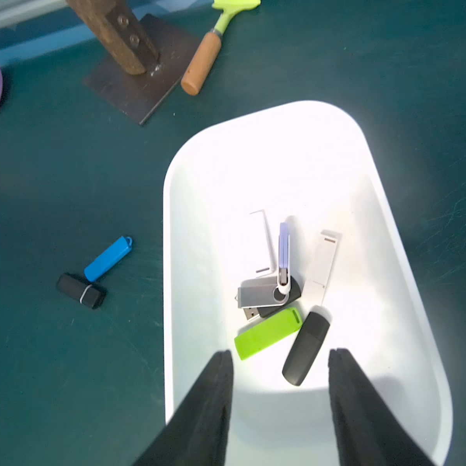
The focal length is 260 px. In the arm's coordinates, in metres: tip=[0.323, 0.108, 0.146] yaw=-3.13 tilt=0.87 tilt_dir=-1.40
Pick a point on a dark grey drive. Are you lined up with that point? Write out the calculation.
Dark grey drive: at (305, 348)
Where the gripper would land if lowered straight down: (303, 355)
Offset right in the image ≈ 0.001 m
Offset up in the image ≈ 0.004 m
Image right, in the arm's axes = (cos(yaw), sin(yaw)) = (cos(-3.13), sin(-3.13)) = (-1.000, -0.012)
Image up, in the arm's axes = (-sin(yaw), cos(yaw)) = (0.012, -1.000)
Move = offset right · image right + offset up · image up = 0.001 · (-1.000, -0.012) + 0.004 · (0.012, -1.000) = (-0.001, -0.004) m
New position = tip + move = (0.323, 0.108) + (-0.001, -0.004) = (0.322, 0.104) m
Length of the move = √((-0.001)² + (-0.004)²) = 0.004 m
Lined up (within 0.02 m)? 0.004 < 0.02, so yes
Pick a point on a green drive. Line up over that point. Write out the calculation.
Green drive: at (267, 333)
Where the gripper would land if lowered straight down: (303, 355)
Offset right in the image ≈ -0.031 m
Offset up in the image ≈ 0.015 m
Image right, in the arm's axes = (cos(yaw), sin(yaw)) = (cos(-3.13), sin(-3.13)) = (-1.000, -0.012)
Image up, in the arm's axes = (-sin(yaw), cos(yaw)) = (0.012, -1.000)
Move = offset right · image right + offset up · image up = -0.031 · (-1.000, -0.012) + 0.015 · (0.012, -1.000) = (0.031, -0.015) m
New position = tip + move = (0.323, 0.108) + (0.031, -0.015) = (0.354, 0.093) m
Length of the move = √(0.031² + (-0.015)²) = 0.034 m
Lined up already (within 0.02 m)? 0.034 ≥ 0.02, so no
